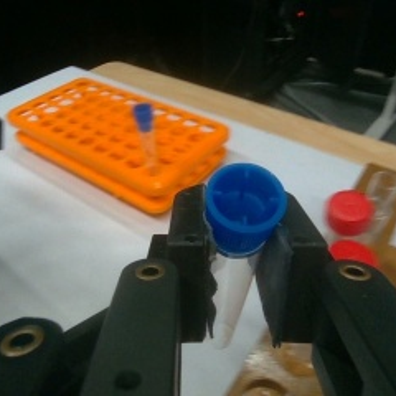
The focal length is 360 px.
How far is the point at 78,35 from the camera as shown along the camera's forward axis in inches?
55.01

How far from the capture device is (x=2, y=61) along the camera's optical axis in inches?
44.07

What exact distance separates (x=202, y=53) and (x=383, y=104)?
0.941 meters

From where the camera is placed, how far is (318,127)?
1.649 feet

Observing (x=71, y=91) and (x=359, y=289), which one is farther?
(x=71, y=91)

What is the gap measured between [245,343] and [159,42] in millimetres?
1572

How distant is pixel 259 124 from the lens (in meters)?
0.512

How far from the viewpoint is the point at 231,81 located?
1630mm

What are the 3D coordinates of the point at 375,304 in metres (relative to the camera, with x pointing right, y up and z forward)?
(0.031, -0.019, 0.062)

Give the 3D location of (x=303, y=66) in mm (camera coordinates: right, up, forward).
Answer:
(604, 756, 2065)

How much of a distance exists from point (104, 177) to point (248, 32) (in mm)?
1329

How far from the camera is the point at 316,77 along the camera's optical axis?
2.031 m

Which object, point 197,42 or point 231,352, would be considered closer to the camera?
point 231,352

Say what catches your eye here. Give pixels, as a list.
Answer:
- blue-capped tube [246, 205]

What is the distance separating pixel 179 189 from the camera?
1.139 feet

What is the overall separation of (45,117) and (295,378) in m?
0.375

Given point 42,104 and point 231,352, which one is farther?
point 42,104

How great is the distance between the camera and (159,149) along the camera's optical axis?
13.92 inches
